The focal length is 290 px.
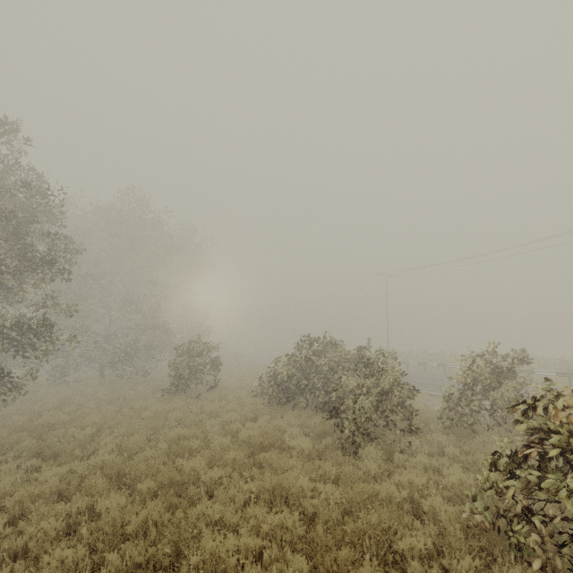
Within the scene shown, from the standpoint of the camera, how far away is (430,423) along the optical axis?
10117mm

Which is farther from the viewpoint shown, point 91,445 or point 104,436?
point 104,436

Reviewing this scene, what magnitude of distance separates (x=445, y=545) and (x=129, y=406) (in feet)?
47.1

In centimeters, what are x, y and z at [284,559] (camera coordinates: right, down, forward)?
(-3, 406, 426)

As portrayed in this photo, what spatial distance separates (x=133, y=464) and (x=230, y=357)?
1283 inches

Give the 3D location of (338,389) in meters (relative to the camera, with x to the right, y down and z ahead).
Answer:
(1.70, 3.32, 9.29)

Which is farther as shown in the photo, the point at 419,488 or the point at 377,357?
the point at 377,357

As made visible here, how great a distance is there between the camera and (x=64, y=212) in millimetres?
12383

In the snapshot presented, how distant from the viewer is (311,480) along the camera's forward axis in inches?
261

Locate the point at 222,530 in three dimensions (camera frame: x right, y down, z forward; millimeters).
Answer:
(-1087, 4141, 4863)

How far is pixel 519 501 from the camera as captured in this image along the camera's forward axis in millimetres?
3855

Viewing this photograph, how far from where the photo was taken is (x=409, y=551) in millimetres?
4441

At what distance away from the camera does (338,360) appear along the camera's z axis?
1270cm

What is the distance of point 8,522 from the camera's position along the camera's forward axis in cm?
547

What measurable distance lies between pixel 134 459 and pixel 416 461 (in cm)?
759

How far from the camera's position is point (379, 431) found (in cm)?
933

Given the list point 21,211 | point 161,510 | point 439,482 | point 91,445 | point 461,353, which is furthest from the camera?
point 461,353

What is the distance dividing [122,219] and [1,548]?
24.6m

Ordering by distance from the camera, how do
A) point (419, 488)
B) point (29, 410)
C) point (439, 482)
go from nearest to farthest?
point (419, 488) < point (439, 482) < point (29, 410)

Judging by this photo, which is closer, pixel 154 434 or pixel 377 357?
pixel 154 434

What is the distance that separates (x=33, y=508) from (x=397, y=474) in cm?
710

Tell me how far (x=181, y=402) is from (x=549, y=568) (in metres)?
14.3

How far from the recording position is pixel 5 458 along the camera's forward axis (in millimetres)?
8500
